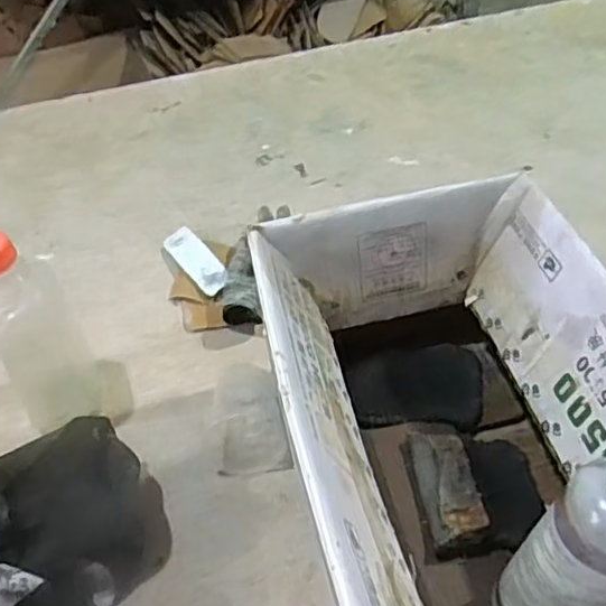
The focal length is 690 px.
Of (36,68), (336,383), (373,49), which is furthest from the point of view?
(36,68)

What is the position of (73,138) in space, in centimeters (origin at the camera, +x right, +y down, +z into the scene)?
(-34.3, -24.6, 102.4)

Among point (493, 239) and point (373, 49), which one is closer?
point (493, 239)

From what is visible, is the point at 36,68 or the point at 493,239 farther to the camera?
the point at 36,68

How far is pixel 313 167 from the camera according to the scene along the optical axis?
0.951m

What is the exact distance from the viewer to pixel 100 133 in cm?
102.6

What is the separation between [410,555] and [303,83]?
2.581 ft

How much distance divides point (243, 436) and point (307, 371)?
7.54 inches

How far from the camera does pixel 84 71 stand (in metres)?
2.076

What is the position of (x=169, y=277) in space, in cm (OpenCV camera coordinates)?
(-16.2, -3.1, 83.2)

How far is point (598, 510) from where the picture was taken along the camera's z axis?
39.6 centimetres

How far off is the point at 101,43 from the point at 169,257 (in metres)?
1.479

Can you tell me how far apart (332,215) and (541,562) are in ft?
1.010

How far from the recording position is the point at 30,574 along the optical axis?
0.493m

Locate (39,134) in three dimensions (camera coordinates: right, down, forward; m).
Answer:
(-0.401, -0.256, 1.042)

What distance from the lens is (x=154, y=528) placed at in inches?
23.83

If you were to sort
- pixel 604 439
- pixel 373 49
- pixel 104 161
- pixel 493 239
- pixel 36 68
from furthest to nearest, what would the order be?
pixel 36 68 → pixel 373 49 → pixel 104 161 → pixel 493 239 → pixel 604 439

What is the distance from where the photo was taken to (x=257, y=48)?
7.039ft

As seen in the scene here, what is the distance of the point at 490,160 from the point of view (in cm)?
92.5

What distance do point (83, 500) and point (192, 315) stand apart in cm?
28.1

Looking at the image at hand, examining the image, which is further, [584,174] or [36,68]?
[36,68]

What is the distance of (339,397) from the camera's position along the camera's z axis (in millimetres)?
551

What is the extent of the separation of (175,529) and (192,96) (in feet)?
2.326
